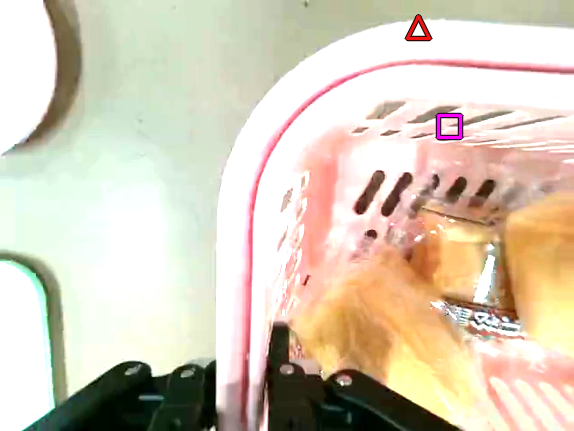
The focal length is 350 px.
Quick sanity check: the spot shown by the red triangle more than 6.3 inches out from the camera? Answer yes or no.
no
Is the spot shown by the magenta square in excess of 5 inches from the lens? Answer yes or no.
yes
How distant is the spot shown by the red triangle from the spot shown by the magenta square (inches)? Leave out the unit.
5.7
